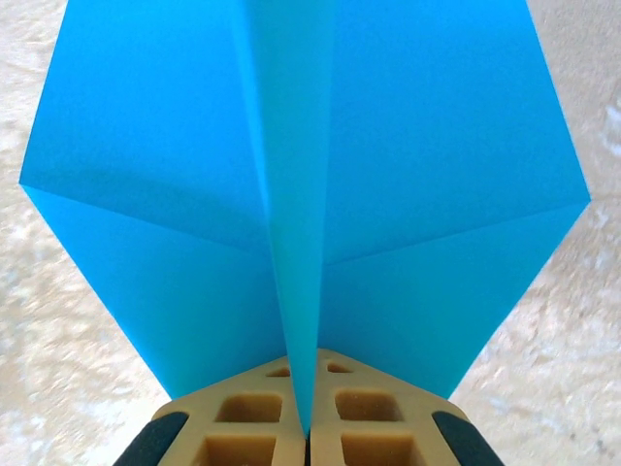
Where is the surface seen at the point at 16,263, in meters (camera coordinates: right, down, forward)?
(-0.113, 0.013, 0.146)

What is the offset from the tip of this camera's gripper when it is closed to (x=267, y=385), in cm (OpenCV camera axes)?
(-0.8, -0.4, -2.1)

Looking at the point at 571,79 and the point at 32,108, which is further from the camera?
the point at 32,108

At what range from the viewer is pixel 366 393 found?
0.234ft

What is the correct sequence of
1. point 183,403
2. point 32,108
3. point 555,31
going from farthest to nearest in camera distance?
point 32,108, point 555,31, point 183,403

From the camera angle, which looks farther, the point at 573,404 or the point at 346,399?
the point at 573,404

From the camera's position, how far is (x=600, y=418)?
0.121m

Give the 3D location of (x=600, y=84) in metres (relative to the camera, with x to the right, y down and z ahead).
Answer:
(0.088, -0.044, 0.114)

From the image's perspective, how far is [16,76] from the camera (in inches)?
5.54

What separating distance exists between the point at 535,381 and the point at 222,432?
0.358 feet

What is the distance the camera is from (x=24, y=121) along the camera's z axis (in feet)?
0.465

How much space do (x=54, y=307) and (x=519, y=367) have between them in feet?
0.552

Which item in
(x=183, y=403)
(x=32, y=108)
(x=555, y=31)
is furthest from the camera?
(x=32, y=108)

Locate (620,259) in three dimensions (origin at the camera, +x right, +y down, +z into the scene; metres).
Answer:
(0.096, 0.009, 0.117)

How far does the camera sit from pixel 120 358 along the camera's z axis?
143 mm

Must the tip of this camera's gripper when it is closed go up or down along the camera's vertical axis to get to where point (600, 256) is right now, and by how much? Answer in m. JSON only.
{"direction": "up", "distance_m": 0.026}

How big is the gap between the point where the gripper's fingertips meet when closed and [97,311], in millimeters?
94

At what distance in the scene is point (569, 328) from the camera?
0.120 m

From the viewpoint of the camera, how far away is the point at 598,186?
11.6cm

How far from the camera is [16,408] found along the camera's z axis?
0.151 meters

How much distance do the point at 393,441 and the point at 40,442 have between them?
0.159 m

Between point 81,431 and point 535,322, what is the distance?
171mm

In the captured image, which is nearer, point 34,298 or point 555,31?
point 555,31

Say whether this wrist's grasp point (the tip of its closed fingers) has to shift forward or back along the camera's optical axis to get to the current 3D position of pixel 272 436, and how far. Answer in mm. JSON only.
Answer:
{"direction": "back", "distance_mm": 36}

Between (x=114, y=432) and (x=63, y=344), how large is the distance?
0.039 metres

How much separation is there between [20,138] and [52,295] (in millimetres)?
61

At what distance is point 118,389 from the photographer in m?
0.144
